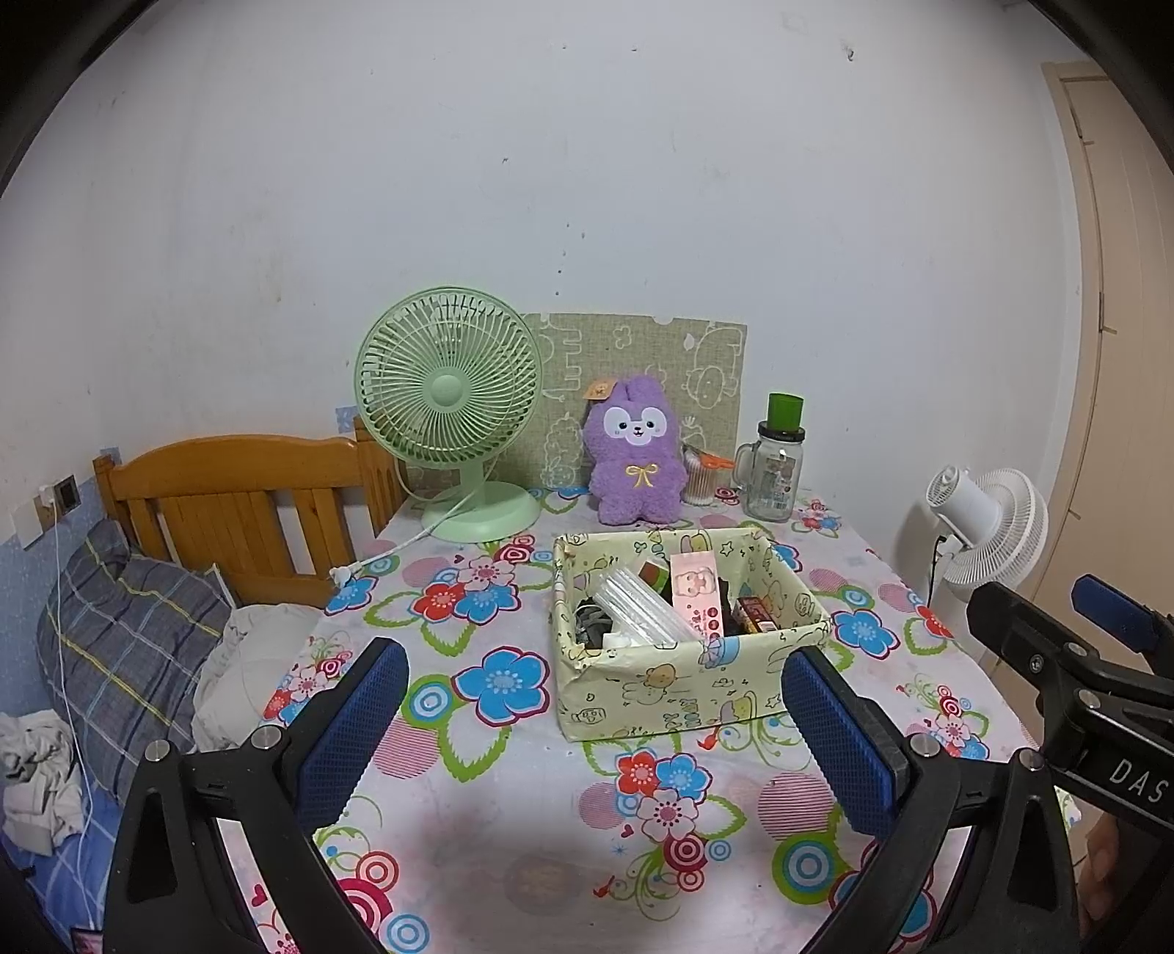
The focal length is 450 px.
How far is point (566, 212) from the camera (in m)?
0.57
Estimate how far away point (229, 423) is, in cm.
65.7
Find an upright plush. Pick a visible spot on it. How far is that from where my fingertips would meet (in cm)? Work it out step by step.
Where the fingertips would meet: at (591, 631), depth ≈ 13.1 cm
Upright plush: at (637, 461), depth ≈ 61.7 cm
Ahead = object depth - fingertip depth = 61.7 - 13.1 = 48.6 cm
Right of the fingertips ≈ 6.2 cm
Down from the fingertips ≈ -10.6 cm
Total distance = √(ahead² + right² + down²) = √(48.6² + 6.2² + (-10.6)²) = 50.1 cm
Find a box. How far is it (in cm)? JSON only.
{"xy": [690, 687], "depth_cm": 28.3}
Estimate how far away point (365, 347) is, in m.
0.43
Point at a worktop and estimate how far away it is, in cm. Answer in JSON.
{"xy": [529, 845], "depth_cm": 23.0}
